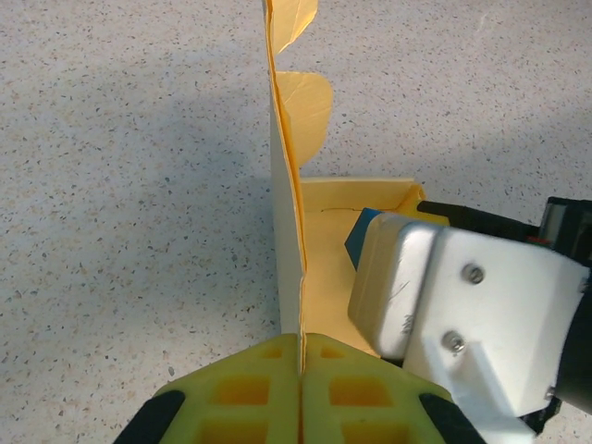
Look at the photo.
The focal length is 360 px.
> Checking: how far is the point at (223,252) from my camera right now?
26.7cm from the camera.
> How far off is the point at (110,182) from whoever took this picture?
27.6cm, roughly.
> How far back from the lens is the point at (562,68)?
Looks like 41.6cm.
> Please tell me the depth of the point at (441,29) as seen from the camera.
Around 41.4cm.
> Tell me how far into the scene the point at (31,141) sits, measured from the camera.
Maybe 28.1cm.
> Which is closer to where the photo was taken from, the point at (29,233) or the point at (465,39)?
The point at (29,233), I think.
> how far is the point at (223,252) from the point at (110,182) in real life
Roughly 10.4cm in a straight line.
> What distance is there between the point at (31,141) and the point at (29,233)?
About 8.1cm, straight-line.
